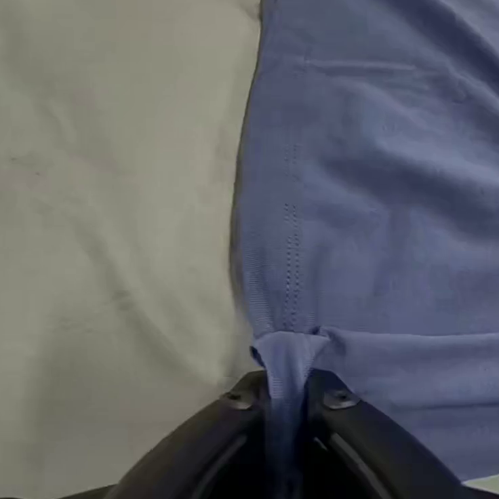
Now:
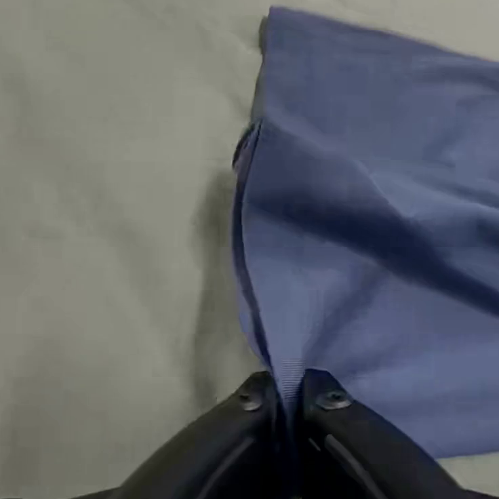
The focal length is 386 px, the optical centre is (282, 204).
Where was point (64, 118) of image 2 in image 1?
[60, 39]
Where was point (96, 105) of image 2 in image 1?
[94, 22]
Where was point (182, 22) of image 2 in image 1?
out of view
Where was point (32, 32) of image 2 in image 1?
out of view
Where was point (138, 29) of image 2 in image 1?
out of view
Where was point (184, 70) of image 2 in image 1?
out of view
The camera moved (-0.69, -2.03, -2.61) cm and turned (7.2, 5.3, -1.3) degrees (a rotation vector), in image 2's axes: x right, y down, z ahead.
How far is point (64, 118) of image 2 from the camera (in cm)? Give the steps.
In image 1: (60, 39)
Lens distortion: too large to triangulate
Depth by eye ≈ 19.9 cm
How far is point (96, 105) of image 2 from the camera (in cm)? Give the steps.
In image 1: (94, 22)
Lens distortion: too large to triangulate
Depth by eye ≈ 20.8 cm
